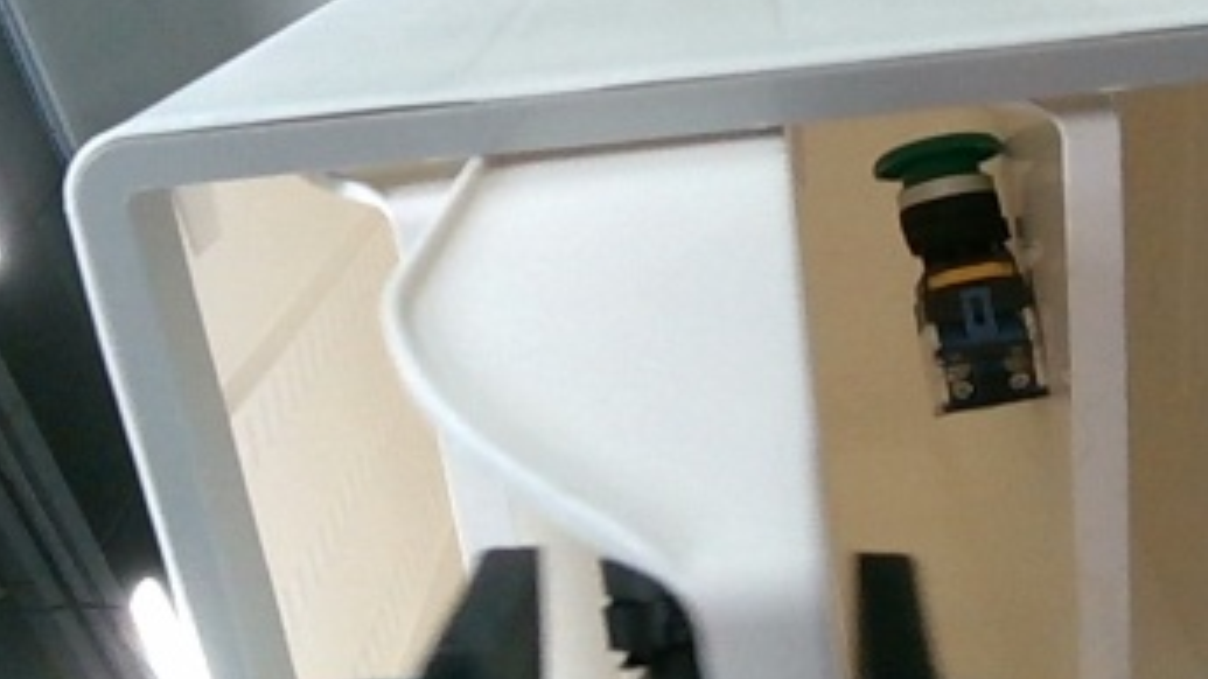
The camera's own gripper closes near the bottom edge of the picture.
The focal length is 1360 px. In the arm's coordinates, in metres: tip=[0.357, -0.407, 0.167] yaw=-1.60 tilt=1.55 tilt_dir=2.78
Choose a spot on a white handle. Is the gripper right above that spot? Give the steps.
White handle: at (733, 467)
Where the gripper would land: right of the picture
Gap right in the picture ≈ -0.024 m
Gap up in the picture ≈ 0.010 m
Picture right, in the arm's axes = (cos(yaw), sin(yaw)) = (cos(-1.60), sin(-1.60)) = (-0.029, -1.000)
Picture up, in the arm's axes = (-sin(yaw), cos(yaw)) = (1.000, -0.029)
Move = gap right × picture right + gap up × picture up = -0.024 × (-0.029, -1.000) + 0.010 × (1.000, -0.029) = (0.011, 0.024) m
New position = tip + move = (0.357, -0.407) + (0.011, 0.024) = (0.368, -0.383) m
Distance to move = √(0.011² + 0.024²) = 0.026 m
Lined up (within 0.02 m)? 0.026 ≥ 0.02, so no
